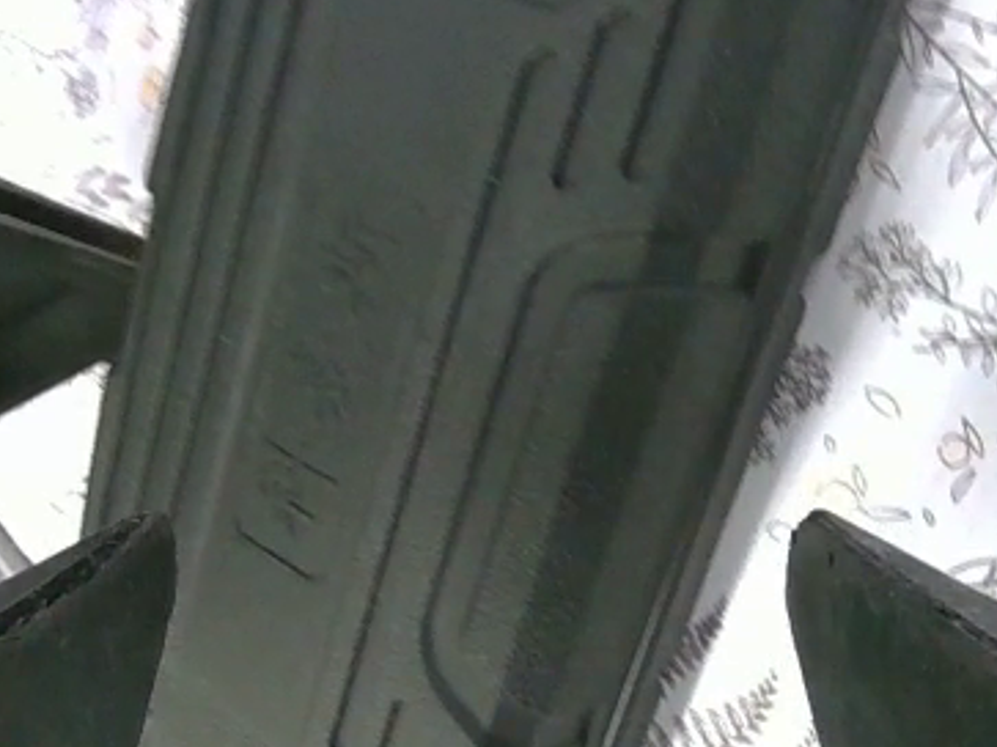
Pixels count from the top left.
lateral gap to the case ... right 1.0 cm
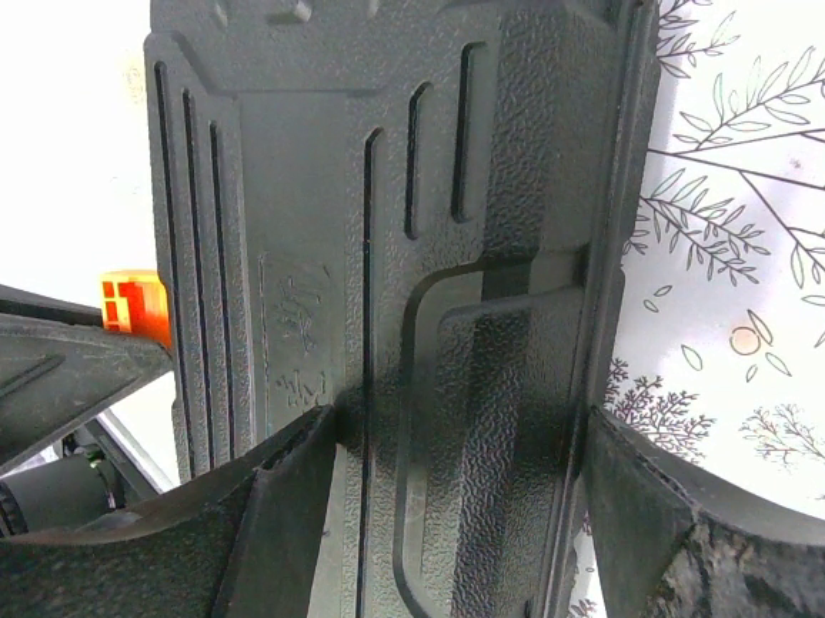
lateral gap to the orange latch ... left 12.1 cm
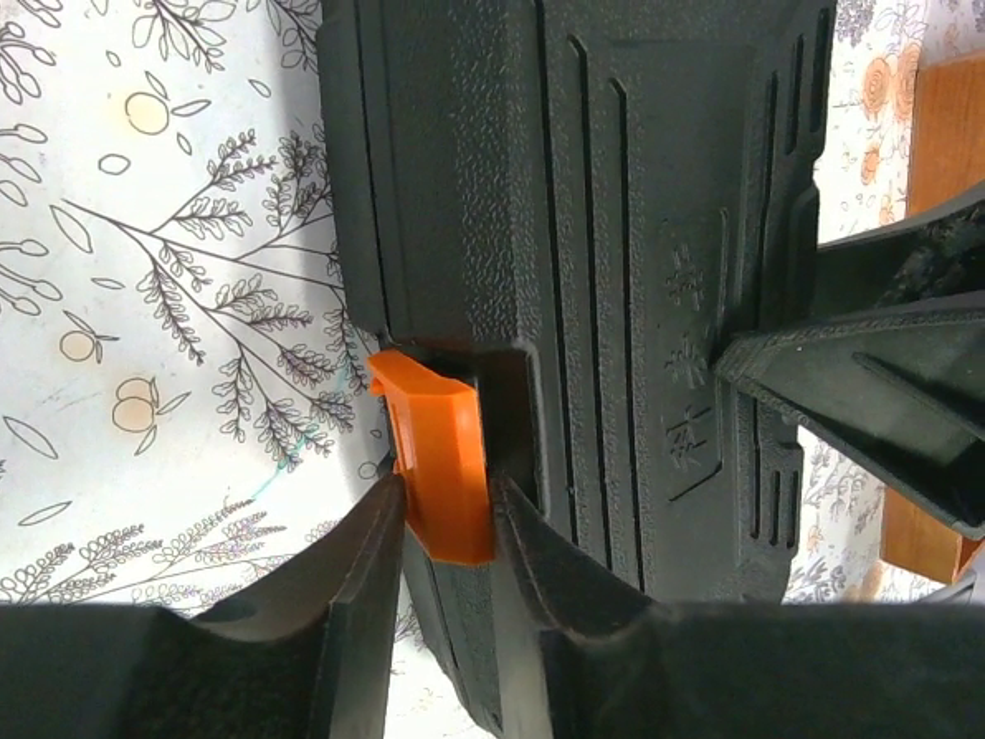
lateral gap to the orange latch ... left 0.1 cm
